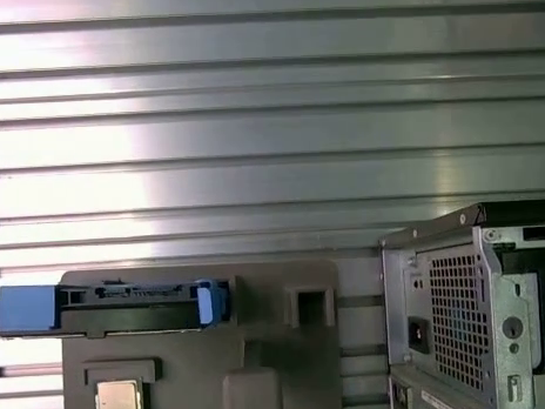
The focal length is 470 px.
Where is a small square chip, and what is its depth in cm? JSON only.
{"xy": [119, 401], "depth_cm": 34.7}
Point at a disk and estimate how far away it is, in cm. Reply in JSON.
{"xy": [99, 308], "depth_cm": 21.7}
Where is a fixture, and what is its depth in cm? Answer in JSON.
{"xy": [275, 333], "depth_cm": 36.5}
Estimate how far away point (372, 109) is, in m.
0.38
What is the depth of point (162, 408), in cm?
35.9
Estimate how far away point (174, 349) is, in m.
0.36
